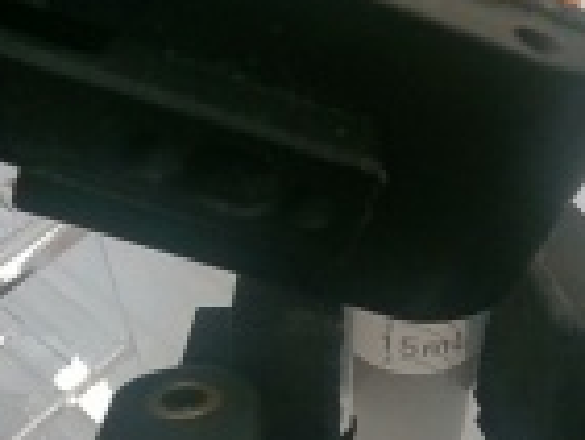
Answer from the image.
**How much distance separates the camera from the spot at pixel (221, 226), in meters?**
0.062m

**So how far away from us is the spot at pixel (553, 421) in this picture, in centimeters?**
7.5cm

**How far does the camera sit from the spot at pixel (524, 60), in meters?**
0.067m

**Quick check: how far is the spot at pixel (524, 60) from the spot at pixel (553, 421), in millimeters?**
31mm

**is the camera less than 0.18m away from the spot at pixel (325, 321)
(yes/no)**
Yes

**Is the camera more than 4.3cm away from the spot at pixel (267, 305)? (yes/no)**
Yes

